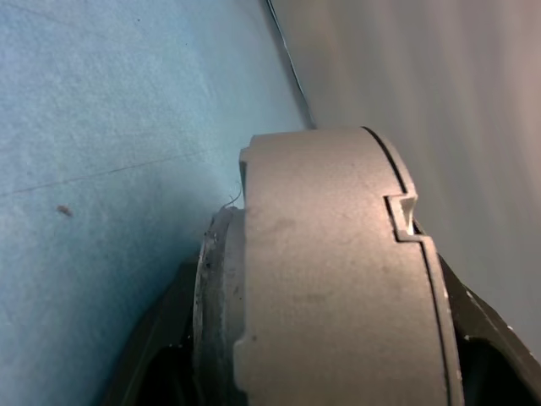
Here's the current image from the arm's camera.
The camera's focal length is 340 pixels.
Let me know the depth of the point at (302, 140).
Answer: Roughly 7.9 centimetres from the viewpoint.
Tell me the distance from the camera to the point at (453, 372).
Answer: Close to 5.7 centimetres.
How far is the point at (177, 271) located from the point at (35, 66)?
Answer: It's about 6.1 centimetres.
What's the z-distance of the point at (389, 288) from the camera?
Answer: Maybe 6.0 centimetres.
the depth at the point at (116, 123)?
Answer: It's 9.6 centimetres away.
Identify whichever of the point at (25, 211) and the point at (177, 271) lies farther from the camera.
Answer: The point at (177, 271) is deeper.
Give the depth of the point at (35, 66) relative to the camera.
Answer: Maybe 7.8 centimetres.
